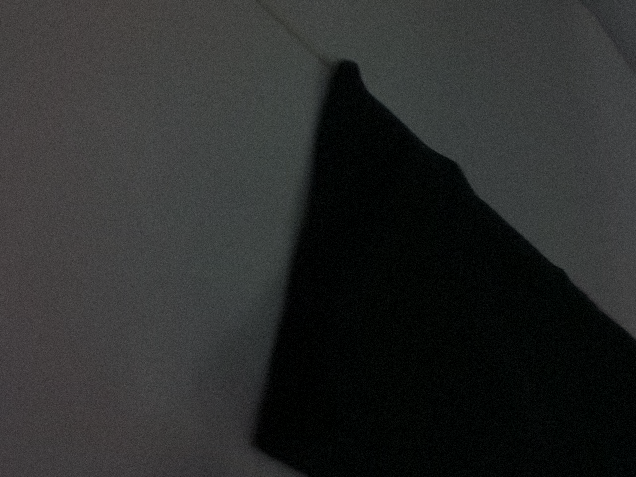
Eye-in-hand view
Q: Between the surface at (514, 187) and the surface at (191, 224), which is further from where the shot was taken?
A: surface at (514, 187)
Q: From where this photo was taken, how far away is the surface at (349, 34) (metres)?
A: 0.353
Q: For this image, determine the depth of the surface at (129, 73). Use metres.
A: 0.231
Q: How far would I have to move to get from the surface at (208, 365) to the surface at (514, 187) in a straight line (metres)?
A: 0.314
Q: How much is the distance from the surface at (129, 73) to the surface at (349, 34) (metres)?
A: 0.162
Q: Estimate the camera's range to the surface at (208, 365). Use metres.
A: 0.209
